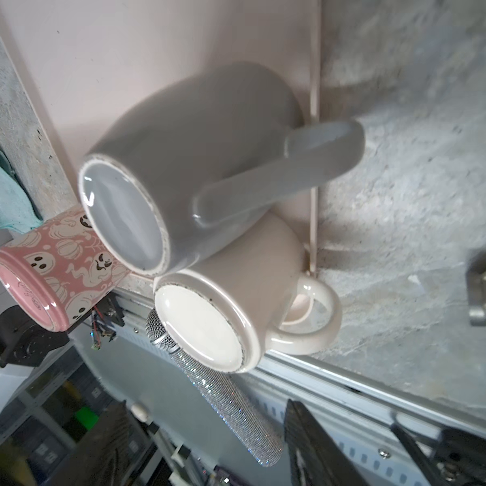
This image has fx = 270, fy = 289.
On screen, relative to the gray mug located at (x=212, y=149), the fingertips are lower.
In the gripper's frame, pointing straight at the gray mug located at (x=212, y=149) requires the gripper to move up.
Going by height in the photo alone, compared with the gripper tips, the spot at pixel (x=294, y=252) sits higher.
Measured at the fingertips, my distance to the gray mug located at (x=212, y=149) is 3.6 in.
